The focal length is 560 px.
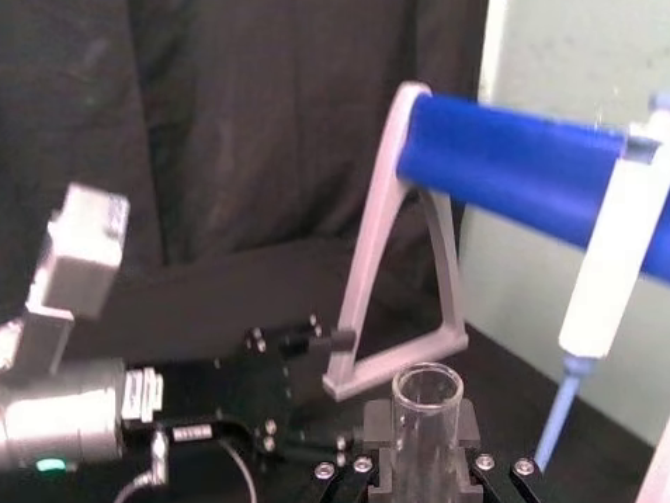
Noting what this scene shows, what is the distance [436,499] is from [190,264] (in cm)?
66.6

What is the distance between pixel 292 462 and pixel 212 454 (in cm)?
14.6

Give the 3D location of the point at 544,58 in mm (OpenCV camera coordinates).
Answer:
(312, -288, 794)

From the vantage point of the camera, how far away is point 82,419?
1.013ft

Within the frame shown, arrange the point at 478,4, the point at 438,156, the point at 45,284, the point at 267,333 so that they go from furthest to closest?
the point at 478,4, the point at 438,156, the point at 267,333, the point at 45,284

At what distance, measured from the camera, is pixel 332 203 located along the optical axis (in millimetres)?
838

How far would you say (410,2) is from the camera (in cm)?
75.4

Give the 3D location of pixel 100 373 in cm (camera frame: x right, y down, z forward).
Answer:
(-13.2, 6.9, 32.3)

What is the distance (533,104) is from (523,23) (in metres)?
0.123

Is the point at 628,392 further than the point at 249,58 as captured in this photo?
Yes

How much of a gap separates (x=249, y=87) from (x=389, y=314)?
1.108ft

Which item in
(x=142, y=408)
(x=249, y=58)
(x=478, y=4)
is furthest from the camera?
(x=478, y=4)

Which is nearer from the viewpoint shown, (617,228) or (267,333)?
(617,228)

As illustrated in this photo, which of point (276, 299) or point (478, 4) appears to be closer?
point (276, 299)

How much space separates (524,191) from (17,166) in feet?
1.829

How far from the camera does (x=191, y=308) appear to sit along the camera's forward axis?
67.1cm

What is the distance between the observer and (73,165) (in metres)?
0.662

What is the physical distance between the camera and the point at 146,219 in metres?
0.726

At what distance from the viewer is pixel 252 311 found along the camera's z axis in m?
0.665

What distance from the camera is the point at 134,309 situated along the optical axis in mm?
668

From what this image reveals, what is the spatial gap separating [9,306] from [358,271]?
17.51 inches

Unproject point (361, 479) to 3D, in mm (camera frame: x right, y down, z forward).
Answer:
(7, 54, 133)

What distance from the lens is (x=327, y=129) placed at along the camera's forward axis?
0.784 meters
